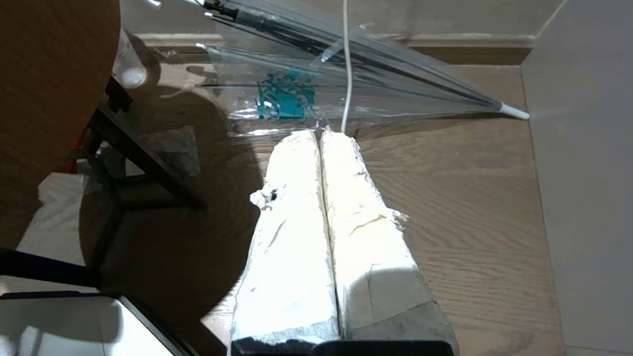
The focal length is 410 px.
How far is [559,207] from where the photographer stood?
2.419 feet

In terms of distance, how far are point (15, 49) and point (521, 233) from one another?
797mm

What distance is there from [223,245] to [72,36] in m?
0.518

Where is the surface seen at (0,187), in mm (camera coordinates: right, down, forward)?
(-233, 7, 282)

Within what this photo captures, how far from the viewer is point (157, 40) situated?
81.6cm

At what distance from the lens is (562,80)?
72.4cm

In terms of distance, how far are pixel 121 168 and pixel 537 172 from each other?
795 mm

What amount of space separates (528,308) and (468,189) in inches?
8.92

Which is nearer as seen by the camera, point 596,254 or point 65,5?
point 65,5

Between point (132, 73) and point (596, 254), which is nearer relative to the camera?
point (596, 254)

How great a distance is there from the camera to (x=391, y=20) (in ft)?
2.534

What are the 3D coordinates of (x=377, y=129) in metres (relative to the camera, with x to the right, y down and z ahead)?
(0.117, -0.097, 0.825)

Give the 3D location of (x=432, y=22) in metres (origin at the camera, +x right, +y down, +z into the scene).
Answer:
(0.212, -0.289, 0.774)

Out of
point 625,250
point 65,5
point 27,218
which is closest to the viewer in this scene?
point 65,5

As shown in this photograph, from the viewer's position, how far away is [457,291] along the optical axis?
0.750 metres

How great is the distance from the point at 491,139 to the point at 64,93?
748 mm

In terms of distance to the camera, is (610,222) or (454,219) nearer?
(610,222)

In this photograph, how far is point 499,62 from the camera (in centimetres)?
87.2

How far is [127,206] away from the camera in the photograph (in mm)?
752

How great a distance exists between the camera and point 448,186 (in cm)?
79.8

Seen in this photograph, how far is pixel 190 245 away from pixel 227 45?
0.369m

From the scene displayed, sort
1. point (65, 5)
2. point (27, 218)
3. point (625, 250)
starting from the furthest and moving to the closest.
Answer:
point (27, 218)
point (625, 250)
point (65, 5)

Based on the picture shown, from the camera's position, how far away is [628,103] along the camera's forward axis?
571 millimetres
